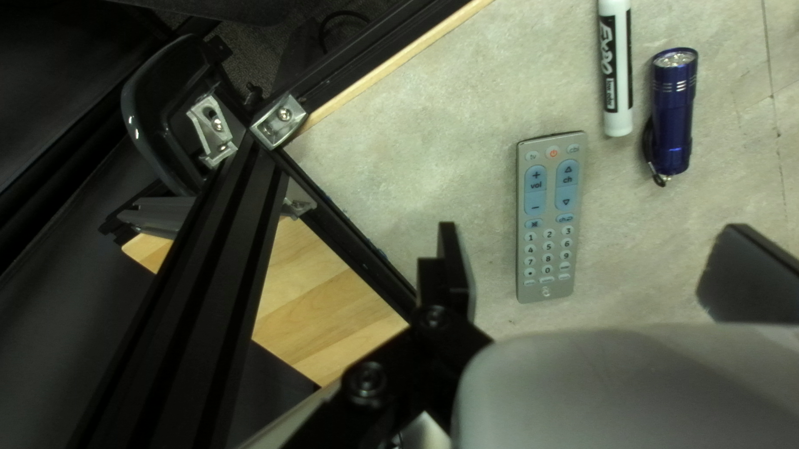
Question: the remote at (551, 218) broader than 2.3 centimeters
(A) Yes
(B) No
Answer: (A) Yes

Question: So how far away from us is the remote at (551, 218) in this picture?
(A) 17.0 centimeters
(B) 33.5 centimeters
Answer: (B) 33.5 centimeters

